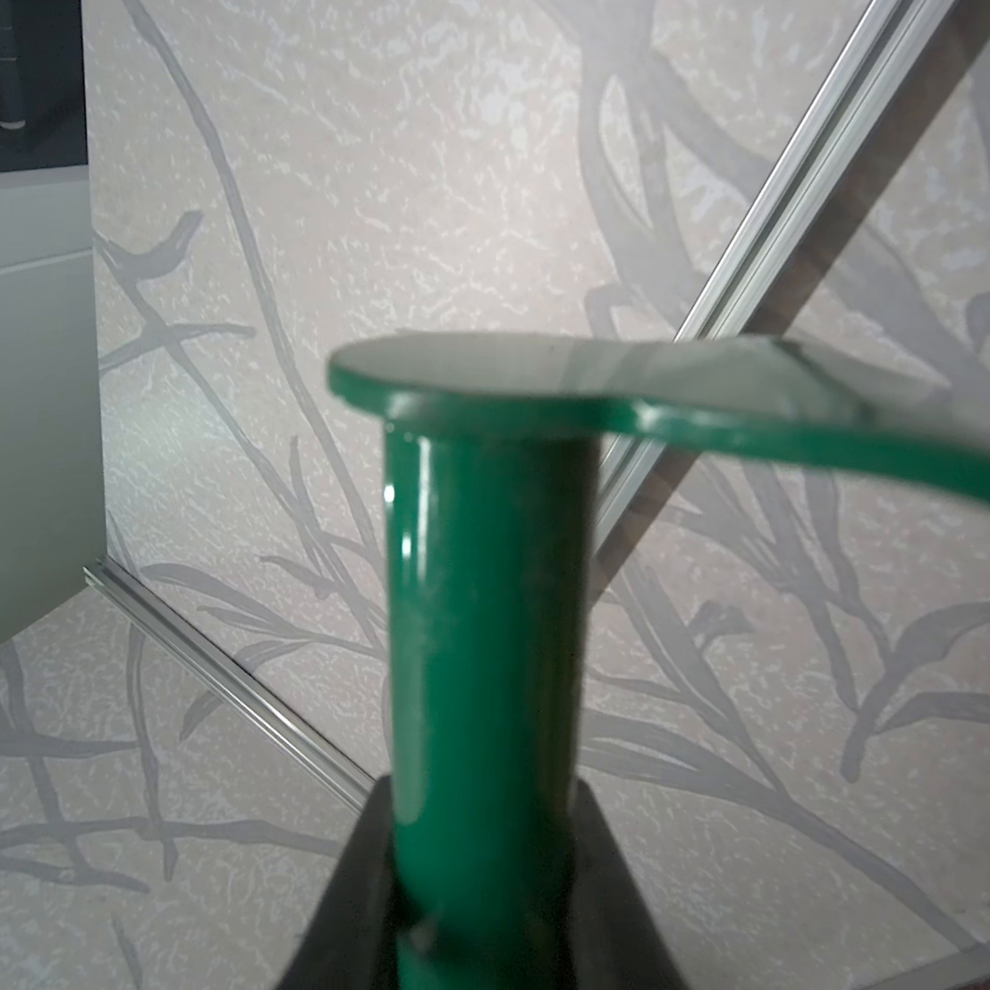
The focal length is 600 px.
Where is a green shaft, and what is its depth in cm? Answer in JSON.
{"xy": [498, 839], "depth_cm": 6.9}
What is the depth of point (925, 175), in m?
0.30
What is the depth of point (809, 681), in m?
0.44
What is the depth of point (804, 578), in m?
0.41
